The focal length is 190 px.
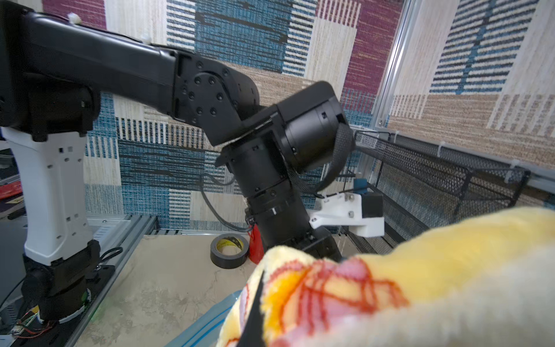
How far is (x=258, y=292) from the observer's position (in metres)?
0.08

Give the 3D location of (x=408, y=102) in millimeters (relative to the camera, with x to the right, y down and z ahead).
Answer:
(406, -196, 590)

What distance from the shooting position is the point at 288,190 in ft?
0.66

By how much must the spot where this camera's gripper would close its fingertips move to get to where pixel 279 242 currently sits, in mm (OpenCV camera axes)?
(4, 16, 105)

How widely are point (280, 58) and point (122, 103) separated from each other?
1.551 feet

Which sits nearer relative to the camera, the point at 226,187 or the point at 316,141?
the point at 316,141

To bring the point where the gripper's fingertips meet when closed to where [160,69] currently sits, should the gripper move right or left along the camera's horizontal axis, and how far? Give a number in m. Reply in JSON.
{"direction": "left", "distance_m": 0.104}

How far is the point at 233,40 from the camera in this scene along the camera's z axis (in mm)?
551

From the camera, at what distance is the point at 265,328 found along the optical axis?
0.06m

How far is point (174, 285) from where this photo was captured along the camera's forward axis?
1.513ft

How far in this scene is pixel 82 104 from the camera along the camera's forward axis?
271 millimetres

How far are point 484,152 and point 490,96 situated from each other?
0.351 ft

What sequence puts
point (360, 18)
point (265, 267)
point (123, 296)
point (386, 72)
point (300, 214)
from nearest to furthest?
point (265, 267), point (300, 214), point (123, 296), point (360, 18), point (386, 72)

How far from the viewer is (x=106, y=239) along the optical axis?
1.821 feet

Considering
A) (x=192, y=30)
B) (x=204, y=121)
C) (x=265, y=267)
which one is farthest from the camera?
(x=192, y=30)

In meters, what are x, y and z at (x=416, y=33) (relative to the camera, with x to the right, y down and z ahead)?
(0.420, -0.382, 0.578)

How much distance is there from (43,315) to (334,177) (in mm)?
523

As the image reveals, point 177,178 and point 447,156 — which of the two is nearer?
point 447,156

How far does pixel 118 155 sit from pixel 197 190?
0.834 feet

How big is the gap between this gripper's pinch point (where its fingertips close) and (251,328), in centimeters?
3.5

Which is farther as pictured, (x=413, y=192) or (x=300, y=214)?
(x=413, y=192)

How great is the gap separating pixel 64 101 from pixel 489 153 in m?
0.73

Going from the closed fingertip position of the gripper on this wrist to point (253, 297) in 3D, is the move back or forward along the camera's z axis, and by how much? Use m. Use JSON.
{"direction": "back", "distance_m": 0.018}

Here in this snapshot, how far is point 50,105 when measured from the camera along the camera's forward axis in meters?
0.24

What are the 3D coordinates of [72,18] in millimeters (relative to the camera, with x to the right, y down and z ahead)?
(-224, -157, 214)

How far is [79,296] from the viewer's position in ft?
1.19

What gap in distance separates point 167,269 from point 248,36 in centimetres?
62.6
